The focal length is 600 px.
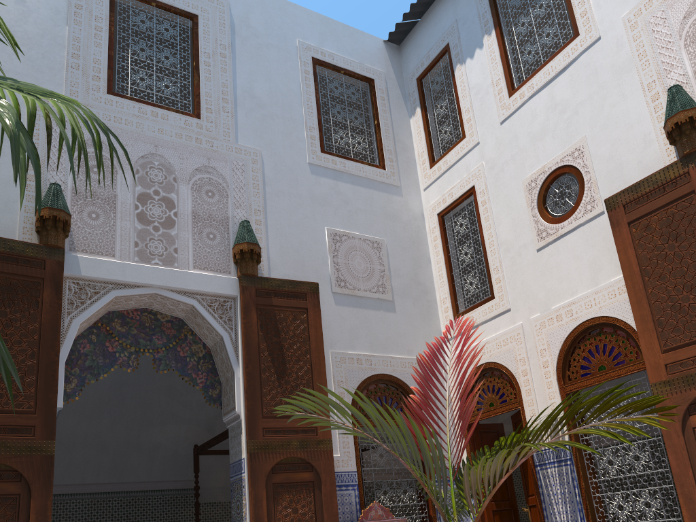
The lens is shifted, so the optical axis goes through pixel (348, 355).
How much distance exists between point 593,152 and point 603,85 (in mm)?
416

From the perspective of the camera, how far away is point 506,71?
4487 mm

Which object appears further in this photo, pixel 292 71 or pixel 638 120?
pixel 292 71

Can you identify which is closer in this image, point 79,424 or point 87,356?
point 87,356

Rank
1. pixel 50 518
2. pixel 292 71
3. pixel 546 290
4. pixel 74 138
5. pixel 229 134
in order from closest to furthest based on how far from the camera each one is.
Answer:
pixel 74 138, pixel 50 518, pixel 546 290, pixel 229 134, pixel 292 71

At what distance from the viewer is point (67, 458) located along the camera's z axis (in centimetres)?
574

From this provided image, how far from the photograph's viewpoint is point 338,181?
4855mm

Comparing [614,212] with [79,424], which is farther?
[79,424]

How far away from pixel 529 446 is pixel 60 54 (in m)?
3.84

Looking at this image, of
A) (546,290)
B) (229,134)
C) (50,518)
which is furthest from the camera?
(229,134)

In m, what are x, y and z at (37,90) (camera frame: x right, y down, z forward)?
(-1.26, -1.07, 2.41)

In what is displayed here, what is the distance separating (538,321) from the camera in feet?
13.3

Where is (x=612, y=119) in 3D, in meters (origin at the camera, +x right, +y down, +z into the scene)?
(1.62, -1.45, 3.66)

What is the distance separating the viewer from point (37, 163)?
2.25 metres

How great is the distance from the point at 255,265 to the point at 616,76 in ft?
8.45

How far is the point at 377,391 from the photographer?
4431mm

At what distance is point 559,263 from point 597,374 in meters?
0.79

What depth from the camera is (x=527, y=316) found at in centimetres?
414

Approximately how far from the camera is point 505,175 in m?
4.42

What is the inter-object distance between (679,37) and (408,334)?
2542 mm

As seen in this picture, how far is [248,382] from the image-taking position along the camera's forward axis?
3820 millimetres

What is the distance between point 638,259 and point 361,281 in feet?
6.60

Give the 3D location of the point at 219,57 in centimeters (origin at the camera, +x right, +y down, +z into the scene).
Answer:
(-99, -230, 460)
